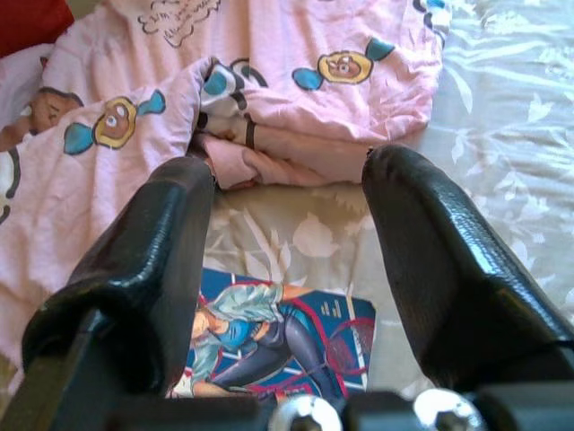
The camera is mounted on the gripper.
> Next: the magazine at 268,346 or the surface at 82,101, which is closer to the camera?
Closer: the magazine at 268,346
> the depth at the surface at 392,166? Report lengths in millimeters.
Around 82 millimeters.
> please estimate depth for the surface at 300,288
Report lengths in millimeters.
The depth is 348 millimeters.
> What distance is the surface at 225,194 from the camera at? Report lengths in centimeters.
Somewhere near 43 centimeters.
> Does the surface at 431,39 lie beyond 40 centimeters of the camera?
yep
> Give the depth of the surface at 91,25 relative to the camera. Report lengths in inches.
Looks like 25 inches.
